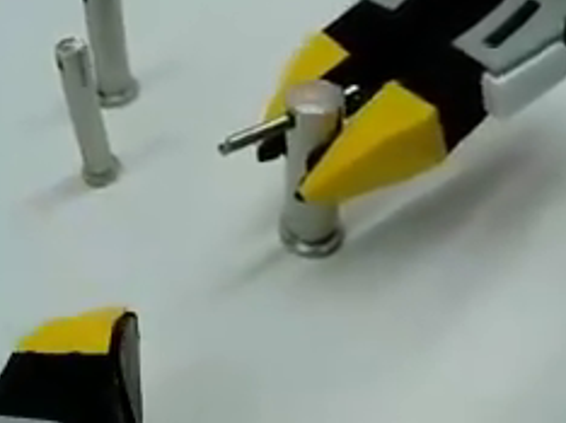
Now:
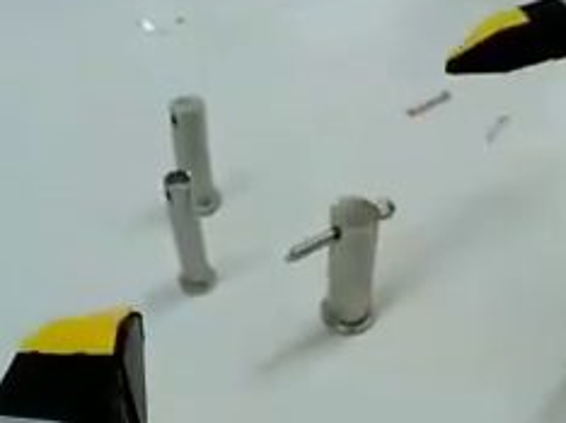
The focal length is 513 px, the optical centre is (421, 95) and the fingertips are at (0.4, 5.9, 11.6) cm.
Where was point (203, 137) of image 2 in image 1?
[117, 19]
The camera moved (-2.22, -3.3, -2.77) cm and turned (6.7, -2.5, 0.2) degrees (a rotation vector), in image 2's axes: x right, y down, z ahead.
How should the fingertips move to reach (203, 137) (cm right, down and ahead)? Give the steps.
Same point in image 1: (117, 19)
Lens distortion: too large to triangulate
Depth ≈ 24.6 cm
Right of the camera ≈ -11.2 cm
Down from the camera ≈ 2.1 cm
Offset = (right, down, depth) - fingertips = (-11.2, 2.1, 24.6) - (0.4, 5.9, 11.6) = (-11.6, -3.8, 13.0) cm
If I closed now, would that point be between the fingertips? no
